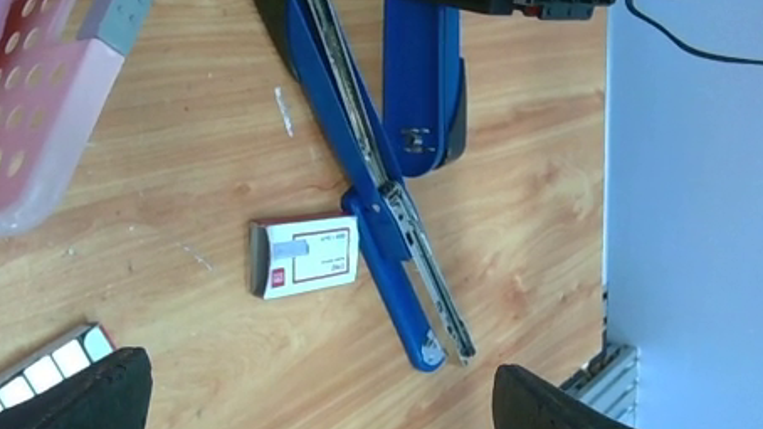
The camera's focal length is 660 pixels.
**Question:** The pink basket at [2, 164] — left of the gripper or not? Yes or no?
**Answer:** yes

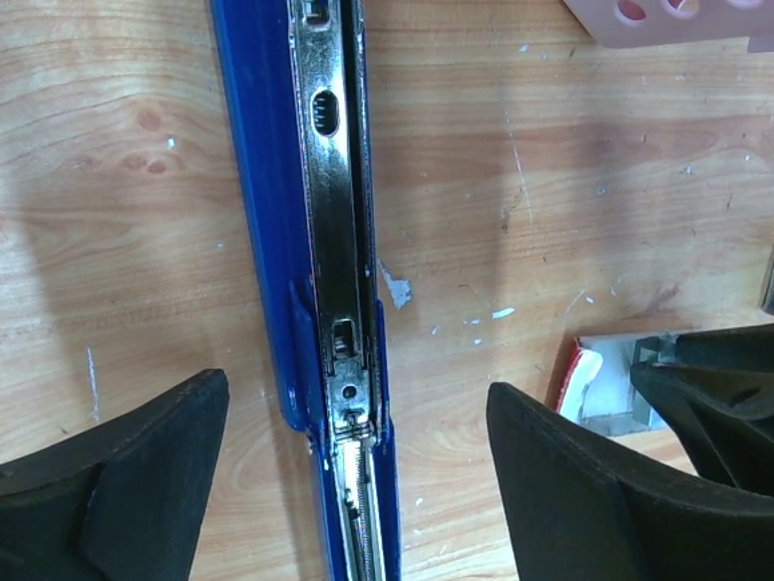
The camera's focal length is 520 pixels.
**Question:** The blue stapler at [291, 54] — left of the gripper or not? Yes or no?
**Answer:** yes

